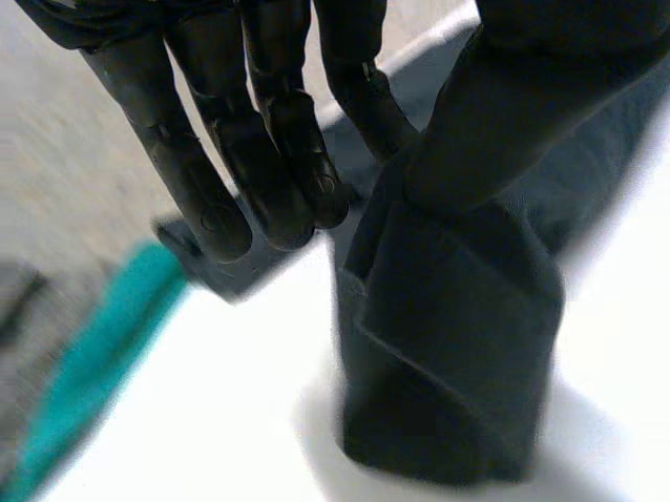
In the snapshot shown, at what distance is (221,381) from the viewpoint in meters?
0.255

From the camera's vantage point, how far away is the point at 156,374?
0.980 ft

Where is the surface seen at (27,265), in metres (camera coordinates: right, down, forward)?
(-0.454, 0.021, 0.605)

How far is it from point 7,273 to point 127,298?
0.372m

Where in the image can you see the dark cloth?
(452, 346)

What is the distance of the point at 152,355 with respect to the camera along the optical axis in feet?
1.062

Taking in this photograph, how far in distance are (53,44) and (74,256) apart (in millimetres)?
301

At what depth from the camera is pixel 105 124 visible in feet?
2.013

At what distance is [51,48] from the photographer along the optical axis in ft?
1.859

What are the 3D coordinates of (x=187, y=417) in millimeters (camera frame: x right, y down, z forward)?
(-88, 99, 244)

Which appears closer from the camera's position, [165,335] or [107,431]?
[107,431]

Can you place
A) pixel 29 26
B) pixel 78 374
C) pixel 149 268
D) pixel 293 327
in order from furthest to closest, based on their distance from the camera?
pixel 29 26 → pixel 149 268 → pixel 78 374 → pixel 293 327

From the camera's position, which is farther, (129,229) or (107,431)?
(129,229)

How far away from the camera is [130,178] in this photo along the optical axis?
0.644m

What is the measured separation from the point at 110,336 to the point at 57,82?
43.7 centimetres

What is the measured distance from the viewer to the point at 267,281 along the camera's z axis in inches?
12.52

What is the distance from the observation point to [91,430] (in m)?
0.277

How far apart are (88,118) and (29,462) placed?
0.504m
